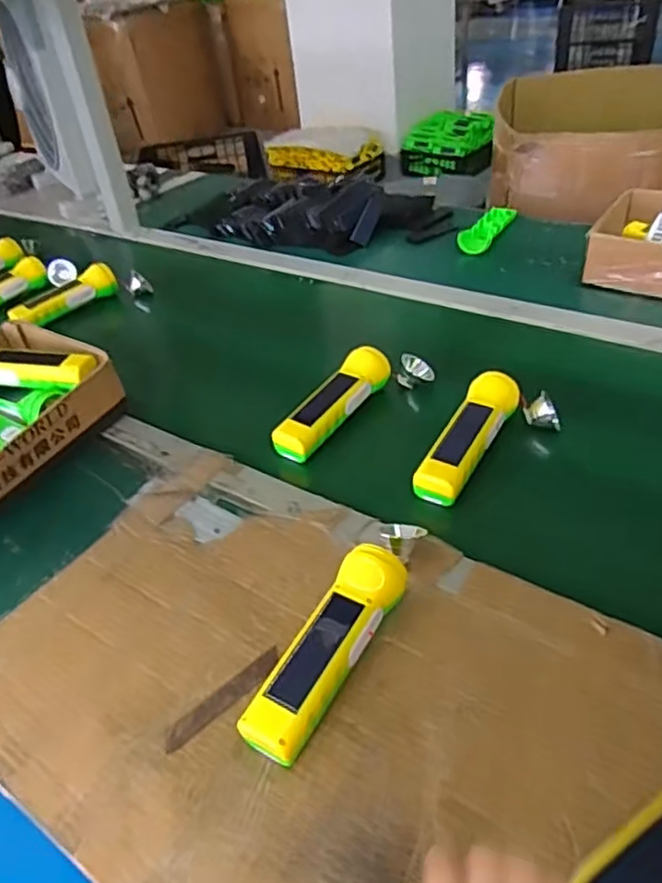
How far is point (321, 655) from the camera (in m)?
0.455
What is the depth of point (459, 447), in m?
0.631
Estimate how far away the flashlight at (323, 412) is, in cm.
72.5
